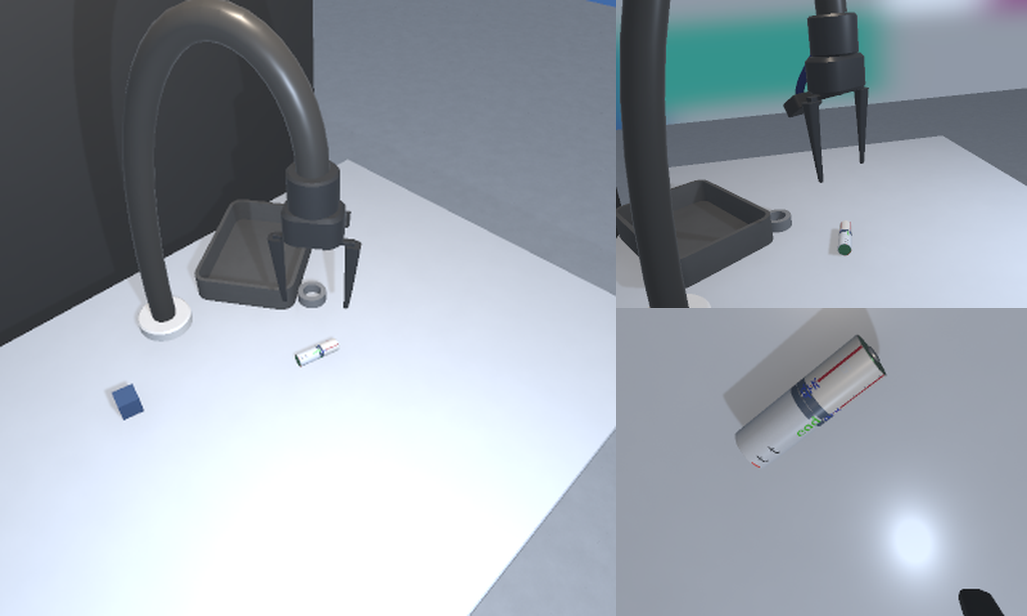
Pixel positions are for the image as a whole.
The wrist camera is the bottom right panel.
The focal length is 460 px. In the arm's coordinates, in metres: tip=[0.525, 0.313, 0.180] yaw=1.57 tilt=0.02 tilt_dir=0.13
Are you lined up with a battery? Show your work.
Battery: at (810, 402)
Where the gripper would land: (803, 420)
Offset right in the picture ~ 0.003 m
Offset up in the picture ~ 0.008 m
Picture right, in the arm's axes = (cos(yaw), sin(yaw)) = (cos(1.57), sin(1.57)) = (0.001, 1.000)
Picture up, in the arm's axes = (-sin(yaw), cos(yaw)) = (-1.000, 0.001)
Move = offset right * picture right + offset up * picture up = 0.003 * (0.001, 1.000) + 0.008 * (-1.000, 0.001) = (-0.008, 0.003) m
Goal = tip + move = (0.525, 0.313) + (-0.008, 0.003) = (0.517, 0.316) m
Distance to move = sqrt((-0.008)**2 + 0.003**2) = 0.009 m
Lined up (within 0.02 m)? 0.009 < 0.02, so yes
